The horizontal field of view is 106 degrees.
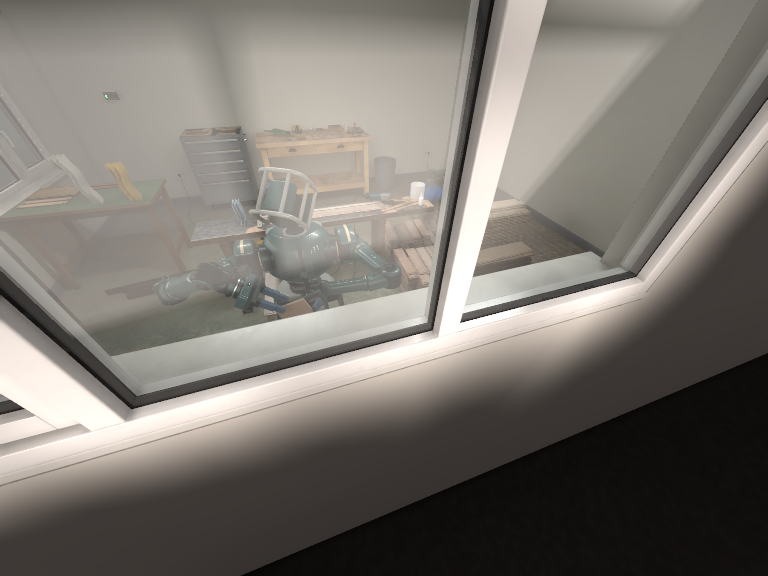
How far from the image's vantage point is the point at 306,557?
1.383m

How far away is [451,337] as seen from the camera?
0.647m

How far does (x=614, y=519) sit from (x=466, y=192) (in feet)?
6.708

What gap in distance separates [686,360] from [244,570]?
2.427m

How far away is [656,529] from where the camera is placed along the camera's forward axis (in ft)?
4.858

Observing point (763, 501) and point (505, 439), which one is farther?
point (763, 501)

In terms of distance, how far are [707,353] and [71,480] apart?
261.5 centimetres

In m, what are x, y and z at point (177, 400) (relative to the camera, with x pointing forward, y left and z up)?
(0.515, 0.368, -0.201)

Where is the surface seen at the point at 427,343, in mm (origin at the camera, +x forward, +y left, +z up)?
(630, -95, -121)

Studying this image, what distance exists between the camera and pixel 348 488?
1058mm

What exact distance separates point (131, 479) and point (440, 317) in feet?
2.334

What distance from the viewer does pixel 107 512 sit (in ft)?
2.082

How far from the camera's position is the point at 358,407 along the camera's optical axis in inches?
27.85

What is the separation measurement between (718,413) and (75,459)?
3.202 metres

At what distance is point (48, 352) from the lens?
37.0 centimetres

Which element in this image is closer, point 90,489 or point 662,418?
point 90,489

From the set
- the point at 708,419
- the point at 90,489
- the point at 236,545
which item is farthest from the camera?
the point at 708,419

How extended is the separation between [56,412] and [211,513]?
0.570 metres

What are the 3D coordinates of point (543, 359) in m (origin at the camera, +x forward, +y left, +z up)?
(0.899, -0.497, -0.223)

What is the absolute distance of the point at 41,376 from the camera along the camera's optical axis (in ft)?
1.248

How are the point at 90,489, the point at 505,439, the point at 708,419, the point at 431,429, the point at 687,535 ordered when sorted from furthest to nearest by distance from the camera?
the point at 708,419 > the point at 687,535 > the point at 505,439 > the point at 431,429 > the point at 90,489

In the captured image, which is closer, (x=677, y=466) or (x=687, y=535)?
(x=687, y=535)

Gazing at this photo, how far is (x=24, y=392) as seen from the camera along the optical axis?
40.9 centimetres
